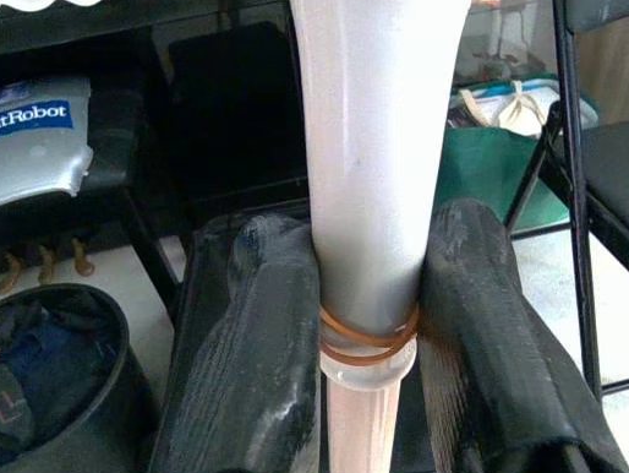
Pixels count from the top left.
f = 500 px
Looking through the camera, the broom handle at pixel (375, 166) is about 0.071 meters away.
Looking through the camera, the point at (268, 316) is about 0.069 meters away.
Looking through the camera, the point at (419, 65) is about 0.063 meters away.
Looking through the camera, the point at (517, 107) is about 1.022 meters away.
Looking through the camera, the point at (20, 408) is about 0.635 meters away.
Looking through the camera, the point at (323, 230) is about 0.083 meters away.
